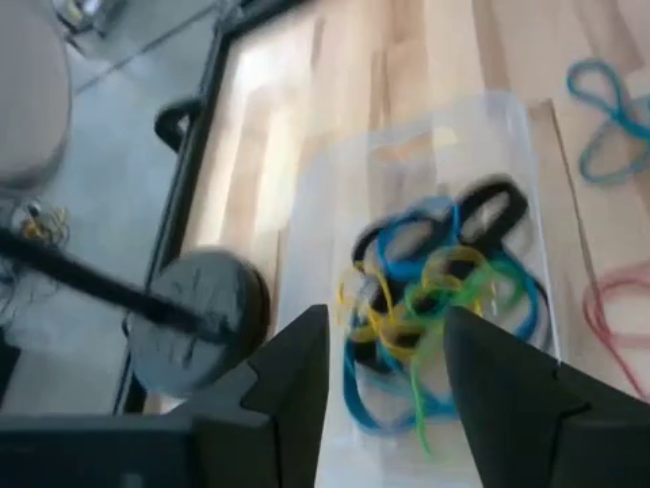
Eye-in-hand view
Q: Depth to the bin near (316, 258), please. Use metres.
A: 0.353 metres
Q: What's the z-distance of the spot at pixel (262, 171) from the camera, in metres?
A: 0.442 metres
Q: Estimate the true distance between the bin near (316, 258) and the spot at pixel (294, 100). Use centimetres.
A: 19.7 centimetres
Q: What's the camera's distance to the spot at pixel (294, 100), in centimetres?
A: 46.4 centimetres
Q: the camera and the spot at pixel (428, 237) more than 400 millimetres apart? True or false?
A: false
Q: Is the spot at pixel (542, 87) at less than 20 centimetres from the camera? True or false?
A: false
